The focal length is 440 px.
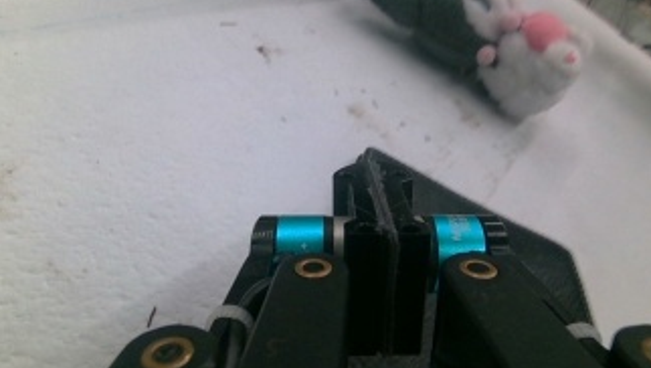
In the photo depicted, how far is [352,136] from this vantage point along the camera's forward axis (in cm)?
19.3

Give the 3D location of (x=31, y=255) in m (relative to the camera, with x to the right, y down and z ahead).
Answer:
(-0.075, 0.018, 0.111)

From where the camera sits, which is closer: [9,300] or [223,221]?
[9,300]

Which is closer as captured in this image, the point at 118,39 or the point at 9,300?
the point at 9,300

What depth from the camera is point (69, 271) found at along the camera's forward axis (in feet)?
0.369

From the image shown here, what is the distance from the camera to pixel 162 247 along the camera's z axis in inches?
4.99

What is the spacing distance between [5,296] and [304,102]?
0.425 feet

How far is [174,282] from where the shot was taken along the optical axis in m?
0.122

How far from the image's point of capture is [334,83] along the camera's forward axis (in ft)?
0.700

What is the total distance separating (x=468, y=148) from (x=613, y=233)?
92 mm

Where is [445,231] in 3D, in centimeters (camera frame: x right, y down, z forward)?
(2.4, 1.0, 8.8)

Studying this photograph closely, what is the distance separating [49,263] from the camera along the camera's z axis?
11.2 cm

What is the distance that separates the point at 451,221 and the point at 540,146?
0.650 feet

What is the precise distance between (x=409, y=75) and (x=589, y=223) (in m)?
0.124

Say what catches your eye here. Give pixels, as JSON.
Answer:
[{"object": "wallet", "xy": [526, 257]}]

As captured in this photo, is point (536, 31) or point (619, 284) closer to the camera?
point (619, 284)

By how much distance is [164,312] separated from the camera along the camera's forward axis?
11.6cm

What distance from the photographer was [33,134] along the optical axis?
5.23 inches
